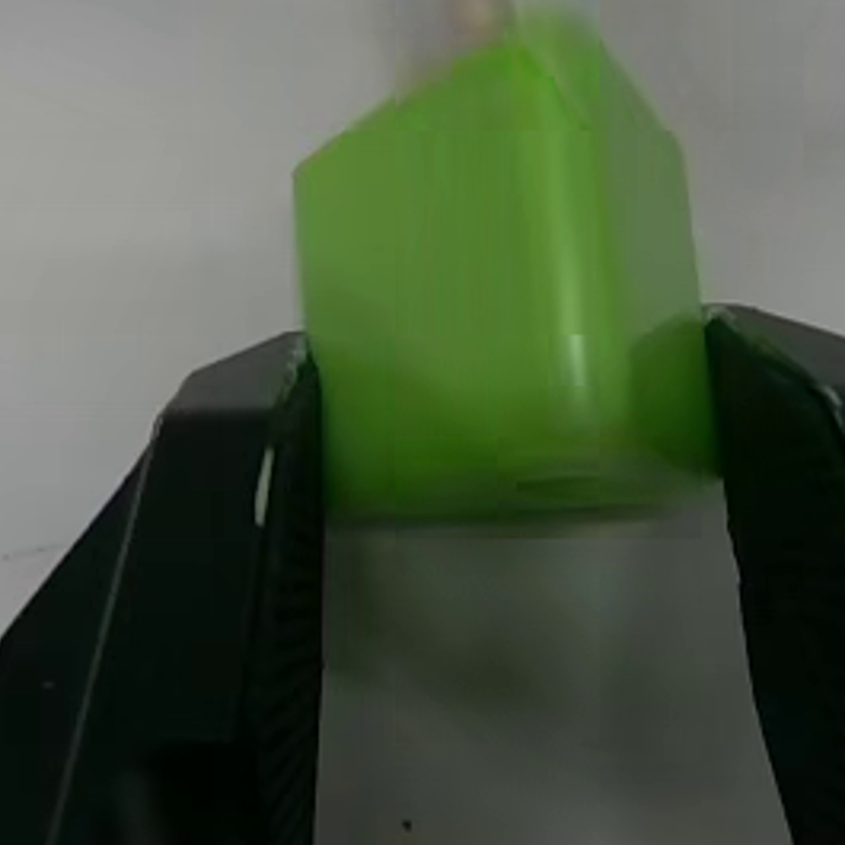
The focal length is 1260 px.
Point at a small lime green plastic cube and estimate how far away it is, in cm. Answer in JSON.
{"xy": [502, 291], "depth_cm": 7.7}
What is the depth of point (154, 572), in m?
0.07
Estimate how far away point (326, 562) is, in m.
0.10
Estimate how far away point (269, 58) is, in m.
0.11
